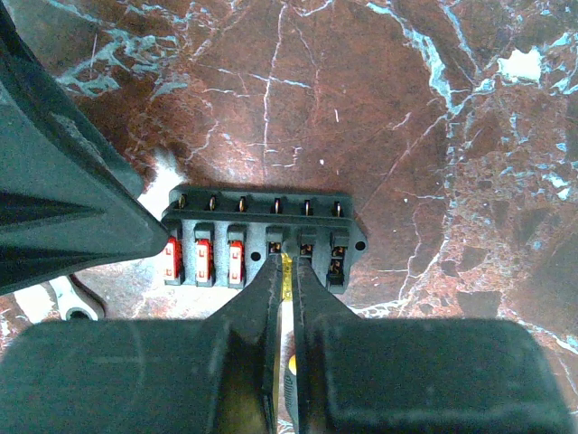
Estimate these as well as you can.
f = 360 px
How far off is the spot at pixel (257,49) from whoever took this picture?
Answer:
about 0.163 meters
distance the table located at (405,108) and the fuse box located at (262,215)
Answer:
about 0.086 meters
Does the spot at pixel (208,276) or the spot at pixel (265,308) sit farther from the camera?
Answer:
the spot at pixel (208,276)
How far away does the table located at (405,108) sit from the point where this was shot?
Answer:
about 0.170 meters
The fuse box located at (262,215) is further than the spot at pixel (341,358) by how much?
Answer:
about 0.137 meters
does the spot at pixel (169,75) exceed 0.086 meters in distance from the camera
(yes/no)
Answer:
yes
